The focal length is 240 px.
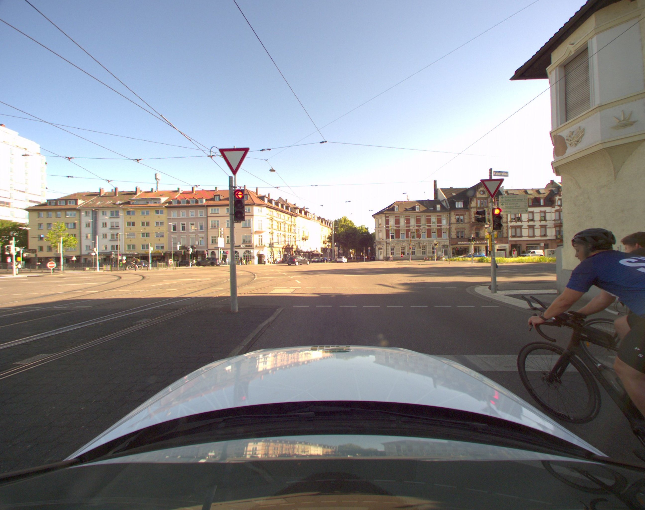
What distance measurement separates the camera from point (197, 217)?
58.2m

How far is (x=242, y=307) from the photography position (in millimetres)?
6790

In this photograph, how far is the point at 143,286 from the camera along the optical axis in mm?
12724

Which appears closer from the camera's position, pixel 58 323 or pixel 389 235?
pixel 58 323

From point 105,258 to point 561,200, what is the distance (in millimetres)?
80711

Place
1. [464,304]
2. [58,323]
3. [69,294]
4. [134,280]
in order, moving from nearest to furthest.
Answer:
[58,323], [464,304], [69,294], [134,280]

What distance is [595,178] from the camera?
21.5ft

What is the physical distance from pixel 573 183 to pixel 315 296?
28.3 ft

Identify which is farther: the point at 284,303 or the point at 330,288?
the point at 330,288

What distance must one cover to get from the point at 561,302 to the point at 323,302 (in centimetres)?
604

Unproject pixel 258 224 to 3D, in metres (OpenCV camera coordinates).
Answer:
(-16.67, -6.82, 58.43)

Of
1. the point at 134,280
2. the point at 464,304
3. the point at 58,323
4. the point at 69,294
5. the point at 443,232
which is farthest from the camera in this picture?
the point at 443,232

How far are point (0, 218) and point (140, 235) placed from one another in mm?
53944

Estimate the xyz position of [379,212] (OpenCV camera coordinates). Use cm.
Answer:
(1285, -981, 5899)

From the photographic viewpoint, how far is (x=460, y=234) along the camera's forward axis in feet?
188

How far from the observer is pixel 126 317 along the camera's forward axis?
5932 millimetres

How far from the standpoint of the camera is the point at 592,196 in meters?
6.67

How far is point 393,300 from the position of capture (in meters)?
7.97

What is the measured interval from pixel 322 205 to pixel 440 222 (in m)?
46.6

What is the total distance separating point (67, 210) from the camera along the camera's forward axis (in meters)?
58.5

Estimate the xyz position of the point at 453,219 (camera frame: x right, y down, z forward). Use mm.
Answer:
(29881, -8062, 57258)

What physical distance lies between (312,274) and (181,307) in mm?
11685
